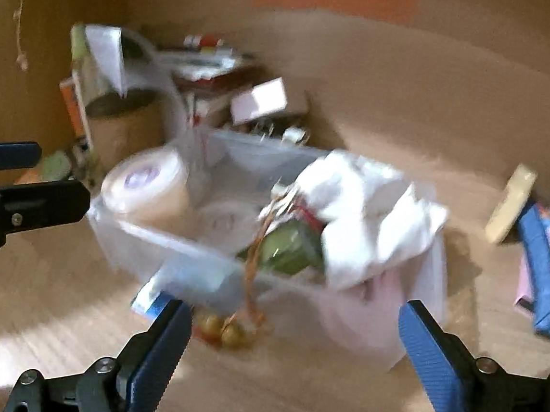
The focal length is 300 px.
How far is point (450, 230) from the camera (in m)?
0.320
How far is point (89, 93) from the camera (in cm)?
28.5
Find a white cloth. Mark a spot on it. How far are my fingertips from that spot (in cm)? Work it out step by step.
Where the fingertips would meet: pixel (295, 310), depth ≈ 12.9 cm
White cloth: pixel (379, 222), depth ≈ 18.8 cm
Ahead = object depth − fingertip depth = 18.8 − 12.9 = 5.9 cm
Right of the fingertips ≈ 5.5 cm
Down from the fingertips ≈ -4.0 cm
Straight-line distance = √(ahead² + right² + down²) = √(5.9² + 5.5² + (-4.0)²) = 9.0 cm
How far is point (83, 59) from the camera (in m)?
0.255
